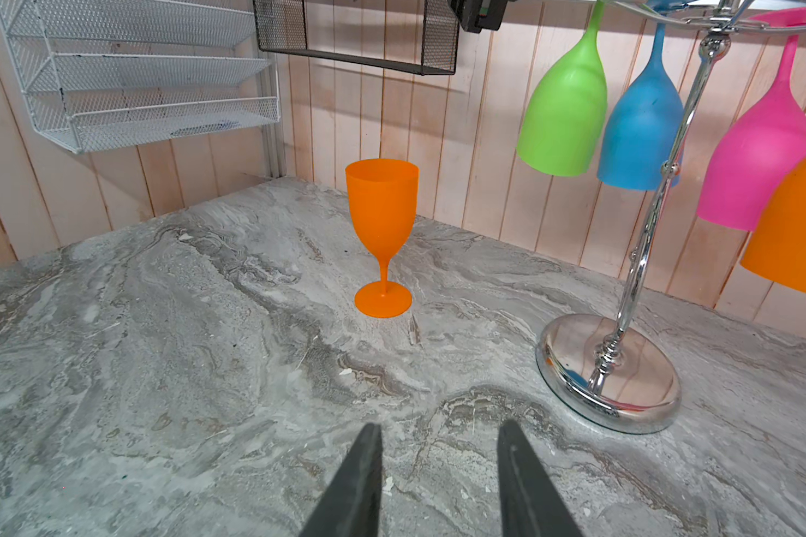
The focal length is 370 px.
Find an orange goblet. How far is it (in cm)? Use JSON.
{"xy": [393, 198], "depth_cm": 39.0}
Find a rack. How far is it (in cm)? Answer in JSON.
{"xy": [160, 35], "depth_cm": 57.3}
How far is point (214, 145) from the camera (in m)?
0.762
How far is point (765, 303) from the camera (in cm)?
53.3
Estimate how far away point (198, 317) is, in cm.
42.6
